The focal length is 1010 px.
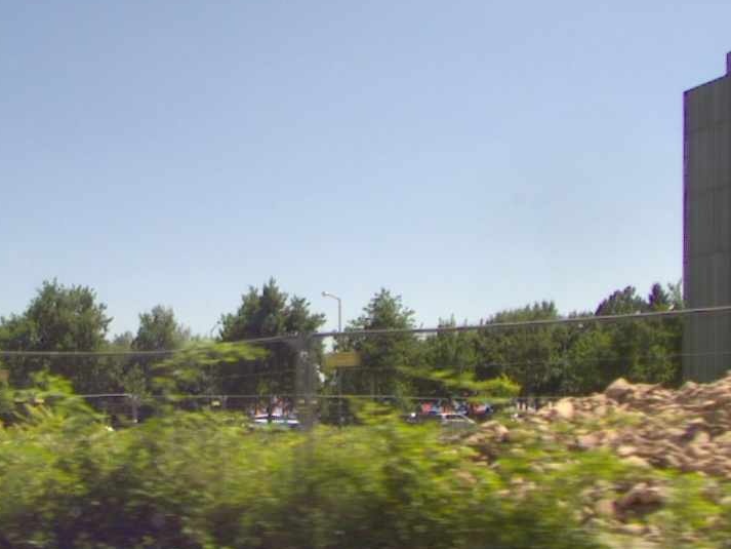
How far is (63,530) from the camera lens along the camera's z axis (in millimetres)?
8530

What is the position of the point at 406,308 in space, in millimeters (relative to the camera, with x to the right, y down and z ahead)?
(2764, 2467, 77802)

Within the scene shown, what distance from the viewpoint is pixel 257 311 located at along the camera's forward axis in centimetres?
7045

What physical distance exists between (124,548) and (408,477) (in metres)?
2.53

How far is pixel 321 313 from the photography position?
7069 cm

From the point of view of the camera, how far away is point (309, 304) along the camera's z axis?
235 feet

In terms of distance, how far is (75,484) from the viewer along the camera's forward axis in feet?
28.5

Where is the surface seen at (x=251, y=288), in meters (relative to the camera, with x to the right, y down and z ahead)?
(-8.13, 0.90, 72.94)

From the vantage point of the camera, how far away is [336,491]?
761cm

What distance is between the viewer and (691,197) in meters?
80.7

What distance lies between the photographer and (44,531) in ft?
28.1

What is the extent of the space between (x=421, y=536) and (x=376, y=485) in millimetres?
516

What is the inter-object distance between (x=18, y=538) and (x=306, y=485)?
2874mm

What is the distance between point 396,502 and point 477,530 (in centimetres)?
68

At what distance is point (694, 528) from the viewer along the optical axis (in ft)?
23.1

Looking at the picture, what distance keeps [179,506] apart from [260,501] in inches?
35.2

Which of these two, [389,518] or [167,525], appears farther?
[167,525]

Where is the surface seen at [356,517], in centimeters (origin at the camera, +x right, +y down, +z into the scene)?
(-6, 175, 762)

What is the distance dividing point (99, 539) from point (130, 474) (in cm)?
70

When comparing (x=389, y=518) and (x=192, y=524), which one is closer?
(x=389, y=518)
